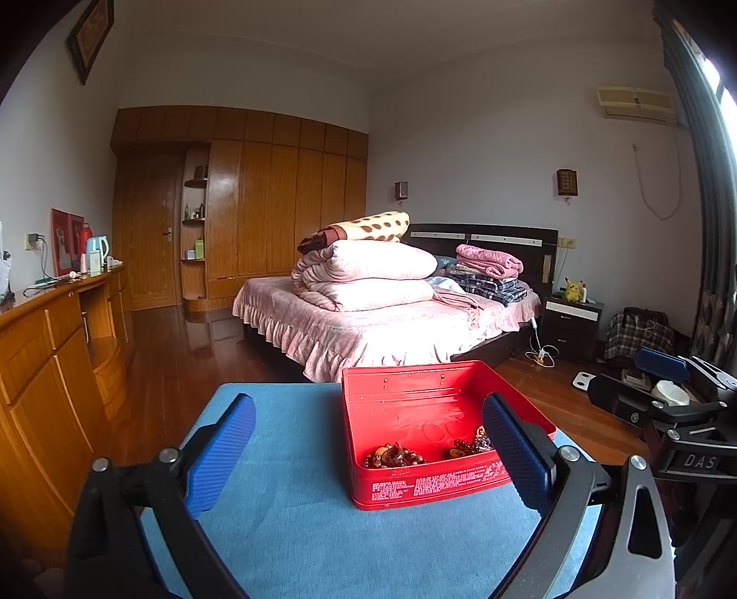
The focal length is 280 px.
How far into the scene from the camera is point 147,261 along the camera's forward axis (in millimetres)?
2797

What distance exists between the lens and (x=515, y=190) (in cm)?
231.6

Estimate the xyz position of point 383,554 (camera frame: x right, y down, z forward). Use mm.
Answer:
(14, 223, 192)

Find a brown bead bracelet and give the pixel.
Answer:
[391, 457]

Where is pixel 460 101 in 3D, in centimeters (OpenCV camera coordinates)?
(109.3, -253.2, 253.2)

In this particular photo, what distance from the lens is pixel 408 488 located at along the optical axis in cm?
24.5

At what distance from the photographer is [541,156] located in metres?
2.02

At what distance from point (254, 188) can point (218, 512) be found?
11.594ft

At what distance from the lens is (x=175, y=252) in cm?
300.3

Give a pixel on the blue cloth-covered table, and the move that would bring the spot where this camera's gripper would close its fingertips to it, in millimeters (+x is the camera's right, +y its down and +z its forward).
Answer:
[294, 534], offset (-73, 182, 79)

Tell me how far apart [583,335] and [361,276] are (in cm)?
175.0

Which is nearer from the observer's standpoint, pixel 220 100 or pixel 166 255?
pixel 220 100

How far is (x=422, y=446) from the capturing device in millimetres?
357

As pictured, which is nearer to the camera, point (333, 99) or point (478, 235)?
point (478, 235)

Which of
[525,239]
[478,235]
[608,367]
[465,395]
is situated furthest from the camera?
[478,235]

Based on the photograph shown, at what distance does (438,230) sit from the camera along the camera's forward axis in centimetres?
308.6

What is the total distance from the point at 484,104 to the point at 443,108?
58.0 centimetres

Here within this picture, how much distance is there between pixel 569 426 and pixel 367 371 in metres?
1.28

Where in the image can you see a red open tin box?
(414, 484)

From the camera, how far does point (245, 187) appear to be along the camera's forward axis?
2.96 metres
